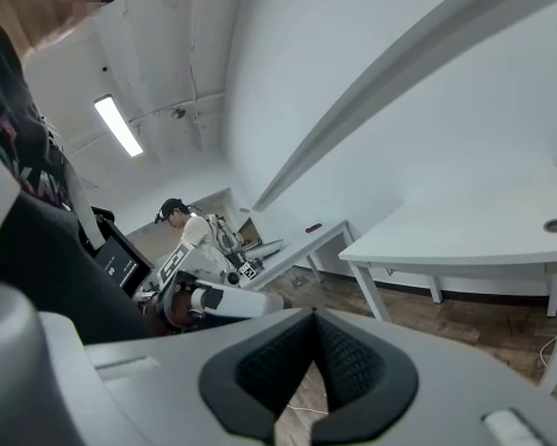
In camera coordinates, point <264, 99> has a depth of 148.7 cm.
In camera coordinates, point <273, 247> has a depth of 159.1 cm.
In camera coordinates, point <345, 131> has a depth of 106.7 cm.
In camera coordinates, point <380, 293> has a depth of 133.1 cm.
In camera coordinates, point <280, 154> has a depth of 166.4 cm.
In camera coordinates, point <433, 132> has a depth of 58.6 cm.
